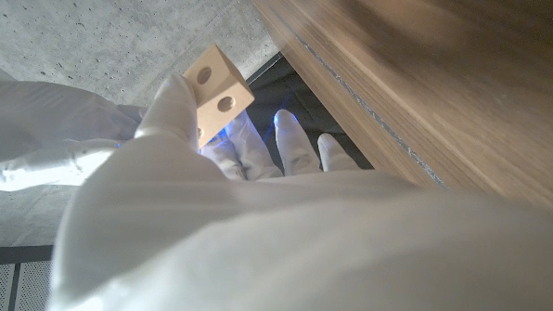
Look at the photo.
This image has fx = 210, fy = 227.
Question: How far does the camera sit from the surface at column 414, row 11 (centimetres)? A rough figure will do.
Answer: Approx. 13 centimetres.

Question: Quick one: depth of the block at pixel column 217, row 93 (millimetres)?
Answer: Approx. 124 millimetres.

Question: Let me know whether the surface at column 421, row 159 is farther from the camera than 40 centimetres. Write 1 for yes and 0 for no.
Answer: 0

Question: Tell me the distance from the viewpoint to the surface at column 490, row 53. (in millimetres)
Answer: Approx. 106 millimetres.

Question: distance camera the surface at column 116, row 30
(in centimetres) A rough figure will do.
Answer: Approx. 56 centimetres.

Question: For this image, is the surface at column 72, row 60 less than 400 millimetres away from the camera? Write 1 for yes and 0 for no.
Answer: 0

